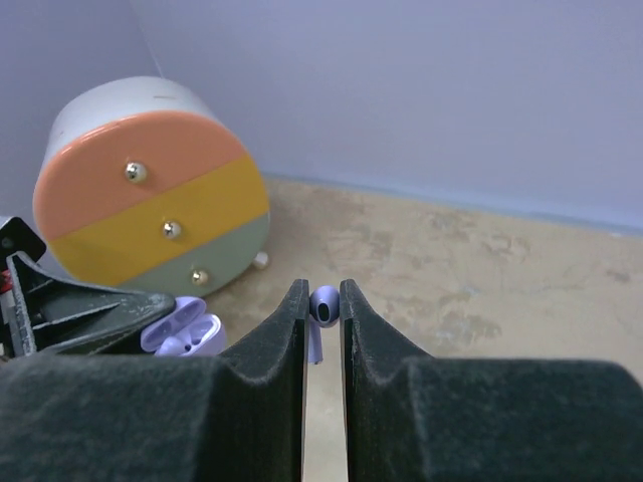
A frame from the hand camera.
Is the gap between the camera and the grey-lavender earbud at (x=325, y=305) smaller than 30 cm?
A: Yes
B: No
A
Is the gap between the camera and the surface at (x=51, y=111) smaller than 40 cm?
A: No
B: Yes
A
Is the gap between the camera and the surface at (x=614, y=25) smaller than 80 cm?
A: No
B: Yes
B
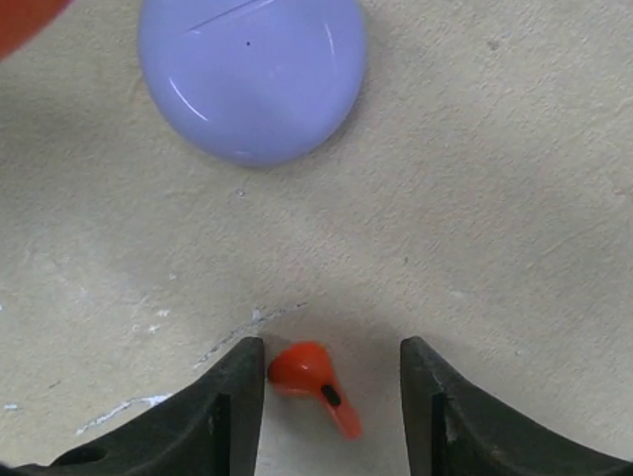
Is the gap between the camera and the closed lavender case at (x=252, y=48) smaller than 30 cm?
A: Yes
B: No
A
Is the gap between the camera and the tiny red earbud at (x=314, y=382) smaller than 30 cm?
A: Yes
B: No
A
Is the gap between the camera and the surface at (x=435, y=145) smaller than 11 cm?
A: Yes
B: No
B
